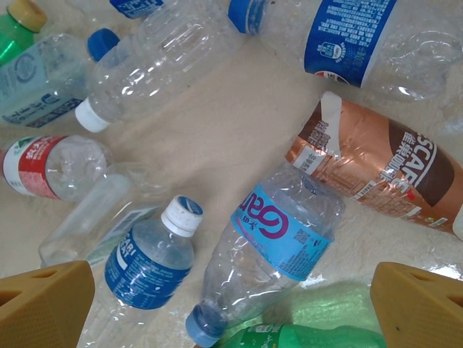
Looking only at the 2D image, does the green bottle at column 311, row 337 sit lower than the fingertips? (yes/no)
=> Yes.
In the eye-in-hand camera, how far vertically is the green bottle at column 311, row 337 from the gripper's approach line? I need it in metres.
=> Shift 0.123 m down to line up.
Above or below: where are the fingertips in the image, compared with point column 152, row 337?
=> The fingertips appear above point column 152, row 337 in the image.
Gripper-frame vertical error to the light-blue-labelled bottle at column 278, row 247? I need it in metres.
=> Move 0.061 m down.
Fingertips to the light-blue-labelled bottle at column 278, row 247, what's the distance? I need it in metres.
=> The gap is 0.107 m.
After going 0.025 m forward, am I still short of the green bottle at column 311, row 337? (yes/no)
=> Yes.
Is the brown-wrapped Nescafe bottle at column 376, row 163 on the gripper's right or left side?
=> For the brown-wrapped Nescafe bottle at column 376, row 163, it's right.
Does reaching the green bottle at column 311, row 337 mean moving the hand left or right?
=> Should be right.
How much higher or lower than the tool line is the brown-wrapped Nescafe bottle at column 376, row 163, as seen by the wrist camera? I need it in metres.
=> You need 0.003 m up.
